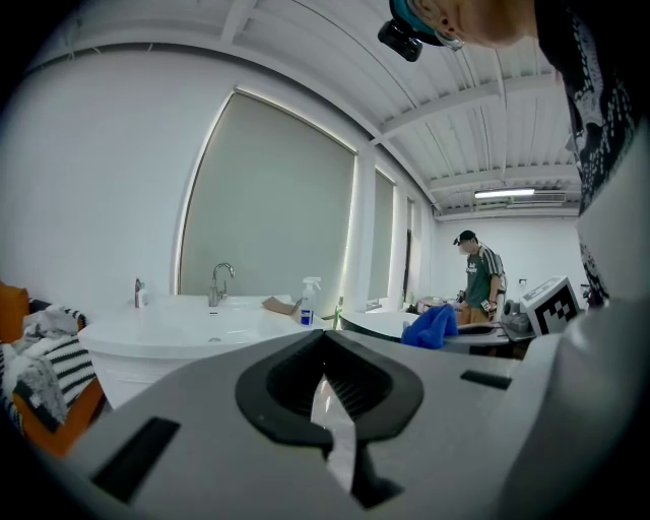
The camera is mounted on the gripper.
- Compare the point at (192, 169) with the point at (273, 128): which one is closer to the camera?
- the point at (192, 169)
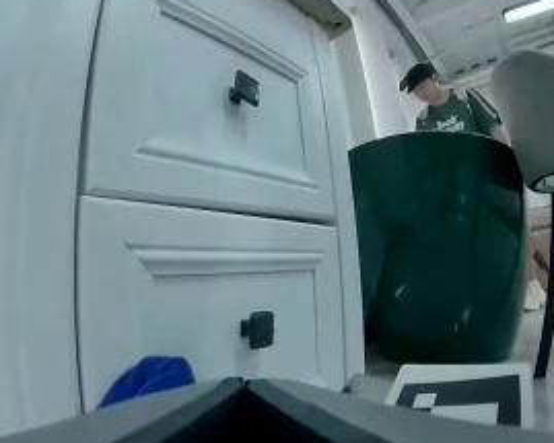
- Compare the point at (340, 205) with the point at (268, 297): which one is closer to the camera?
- the point at (268, 297)
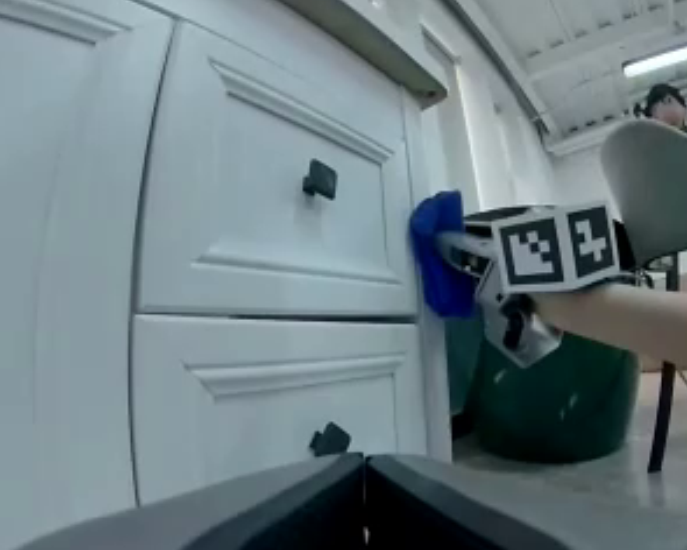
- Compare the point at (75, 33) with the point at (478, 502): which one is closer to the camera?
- the point at (478, 502)
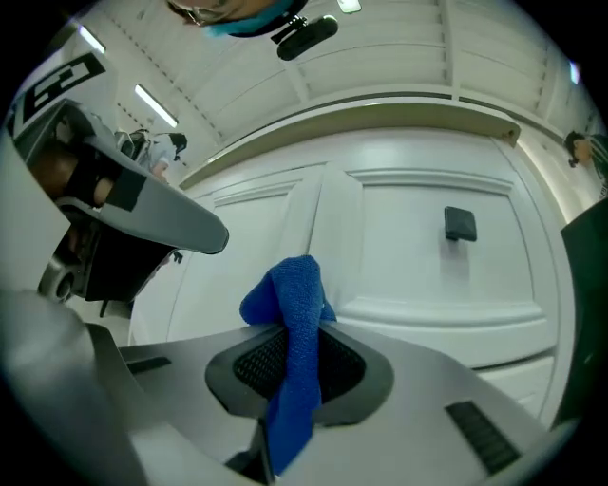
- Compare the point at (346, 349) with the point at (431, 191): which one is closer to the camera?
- the point at (346, 349)
